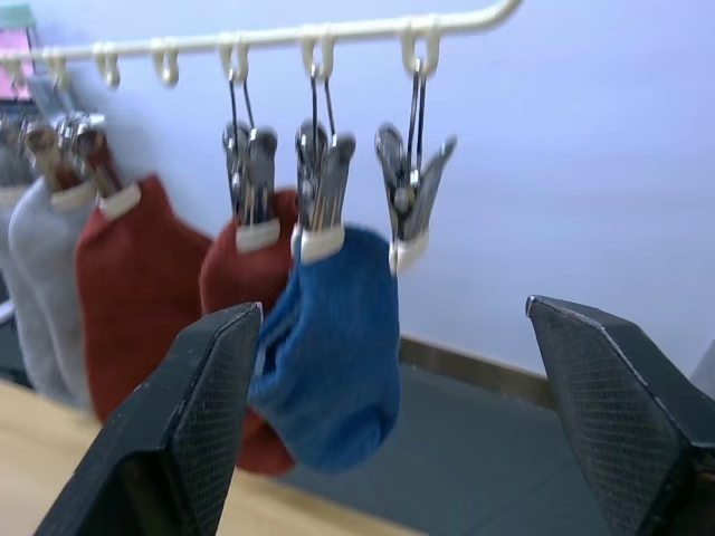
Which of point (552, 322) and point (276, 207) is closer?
point (552, 322)

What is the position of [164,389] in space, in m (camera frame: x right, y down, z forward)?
(-0.029, 0.018, 0.066)

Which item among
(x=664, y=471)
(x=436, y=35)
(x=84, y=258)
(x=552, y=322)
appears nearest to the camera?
(x=664, y=471)

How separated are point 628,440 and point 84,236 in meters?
0.263

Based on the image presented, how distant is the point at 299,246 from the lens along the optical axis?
0.186 metres

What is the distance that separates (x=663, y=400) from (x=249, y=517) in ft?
1.027

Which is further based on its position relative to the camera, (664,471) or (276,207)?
(276,207)

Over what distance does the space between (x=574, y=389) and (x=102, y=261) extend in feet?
0.798

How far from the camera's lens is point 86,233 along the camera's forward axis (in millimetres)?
240

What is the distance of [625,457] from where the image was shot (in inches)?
2.68

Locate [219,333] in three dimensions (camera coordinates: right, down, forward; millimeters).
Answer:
(-25, 12, 79)

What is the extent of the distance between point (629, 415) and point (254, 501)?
1.020ft

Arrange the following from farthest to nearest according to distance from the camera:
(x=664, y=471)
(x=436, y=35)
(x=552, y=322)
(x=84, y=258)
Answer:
(x=84, y=258) → (x=436, y=35) → (x=552, y=322) → (x=664, y=471)

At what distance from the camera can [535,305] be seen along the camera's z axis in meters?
0.106

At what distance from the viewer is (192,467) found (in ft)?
0.209

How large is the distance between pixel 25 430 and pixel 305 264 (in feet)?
1.132

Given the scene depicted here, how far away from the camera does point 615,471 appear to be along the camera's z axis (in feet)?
0.233

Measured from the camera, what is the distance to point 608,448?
0.237ft

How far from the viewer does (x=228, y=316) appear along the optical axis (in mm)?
92

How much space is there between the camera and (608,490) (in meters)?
0.074

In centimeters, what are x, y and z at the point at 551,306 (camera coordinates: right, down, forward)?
(4.3, 0.8, 9.7)
